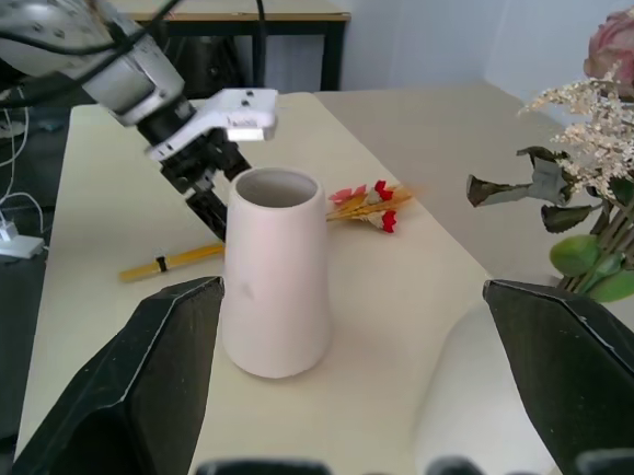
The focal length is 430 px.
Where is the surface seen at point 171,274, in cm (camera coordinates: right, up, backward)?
(-13.2, -3.3, -39.2)

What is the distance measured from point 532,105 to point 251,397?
24.6 cm

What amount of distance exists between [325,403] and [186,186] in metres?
0.21

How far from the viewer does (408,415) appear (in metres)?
0.30

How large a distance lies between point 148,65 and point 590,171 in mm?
291

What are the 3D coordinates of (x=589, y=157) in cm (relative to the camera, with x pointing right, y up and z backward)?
(10.3, 3.0, -16.1)

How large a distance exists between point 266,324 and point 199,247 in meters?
0.16

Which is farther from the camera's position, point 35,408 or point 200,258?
point 200,258

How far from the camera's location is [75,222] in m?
0.44

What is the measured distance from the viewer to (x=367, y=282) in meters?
0.40

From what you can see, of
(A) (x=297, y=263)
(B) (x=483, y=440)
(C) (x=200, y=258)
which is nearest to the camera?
(B) (x=483, y=440)

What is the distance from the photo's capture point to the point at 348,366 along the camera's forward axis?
0.33 m

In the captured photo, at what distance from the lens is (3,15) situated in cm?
26.6

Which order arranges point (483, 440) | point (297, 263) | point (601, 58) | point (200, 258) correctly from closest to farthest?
point (601, 58) → point (483, 440) → point (297, 263) → point (200, 258)

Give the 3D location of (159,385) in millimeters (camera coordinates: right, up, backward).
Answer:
(-24, -23, -65)

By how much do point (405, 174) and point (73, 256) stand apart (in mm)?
404

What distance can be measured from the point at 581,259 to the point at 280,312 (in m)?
0.17

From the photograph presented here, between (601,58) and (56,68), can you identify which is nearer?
(601,58)

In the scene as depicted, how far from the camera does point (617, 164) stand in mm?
156

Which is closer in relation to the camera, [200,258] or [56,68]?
[56,68]

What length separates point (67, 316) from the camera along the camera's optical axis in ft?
1.13

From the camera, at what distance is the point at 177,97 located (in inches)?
13.29

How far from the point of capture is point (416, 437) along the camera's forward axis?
0.867 feet
